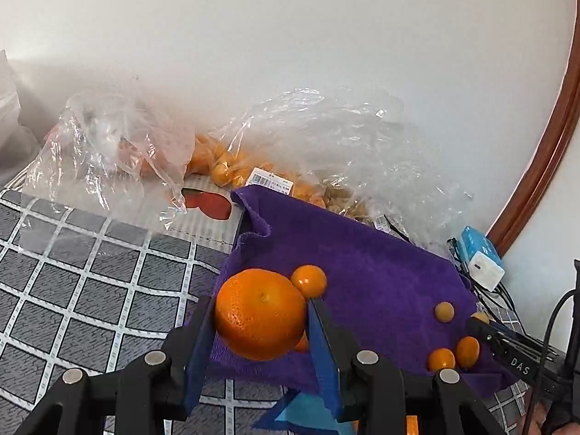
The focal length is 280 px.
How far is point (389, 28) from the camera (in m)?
0.329
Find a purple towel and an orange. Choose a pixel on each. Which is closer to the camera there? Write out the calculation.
Purple towel: at (385, 285), depth: about 31.9 cm
Orange: at (260, 310), depth: about 10.3 cm
Compare the depths: 10.3 < 31.9
Answer: orange
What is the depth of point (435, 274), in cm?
36.1
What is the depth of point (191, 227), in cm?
29.2
